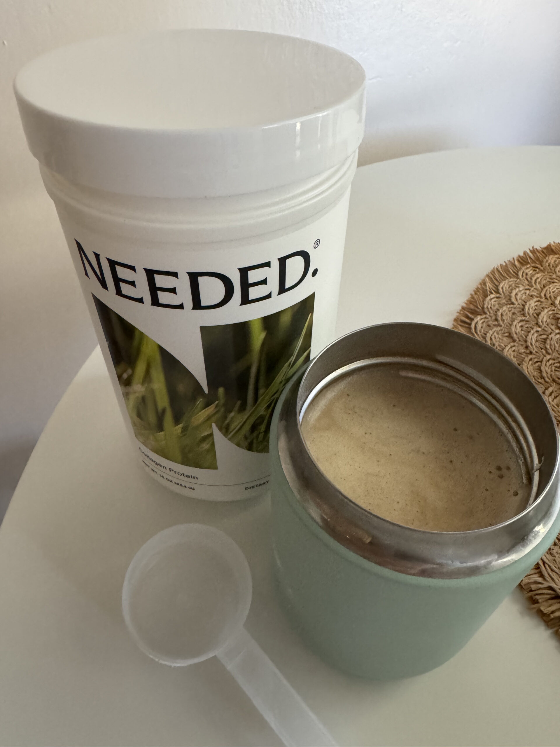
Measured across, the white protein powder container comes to 91 millimetres.
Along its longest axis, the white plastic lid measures 105 millimetres.
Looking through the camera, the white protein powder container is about 220 millimetres away.
